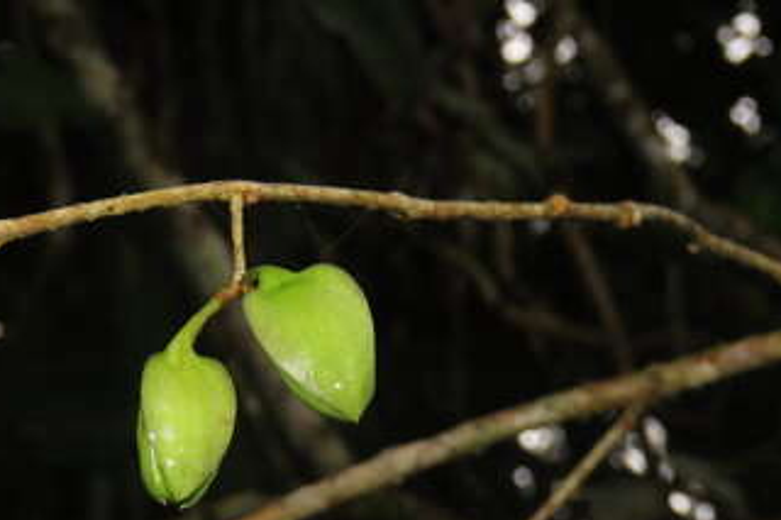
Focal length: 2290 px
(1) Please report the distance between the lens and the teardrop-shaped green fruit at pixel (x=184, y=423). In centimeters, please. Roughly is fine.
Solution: 26 centimeters
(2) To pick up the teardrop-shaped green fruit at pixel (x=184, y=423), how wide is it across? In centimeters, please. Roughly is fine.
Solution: 1 centimeter
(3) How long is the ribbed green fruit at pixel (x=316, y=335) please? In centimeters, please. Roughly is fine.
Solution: 2 centimeters
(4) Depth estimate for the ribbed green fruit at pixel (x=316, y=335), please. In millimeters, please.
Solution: 251 millimeters
